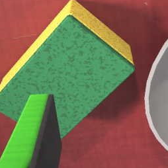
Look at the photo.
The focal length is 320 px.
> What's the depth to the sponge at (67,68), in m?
0.23
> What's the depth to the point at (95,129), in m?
0.31
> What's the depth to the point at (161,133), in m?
0.26
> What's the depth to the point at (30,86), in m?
0.24
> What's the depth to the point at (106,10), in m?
0.25
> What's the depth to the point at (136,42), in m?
0.26
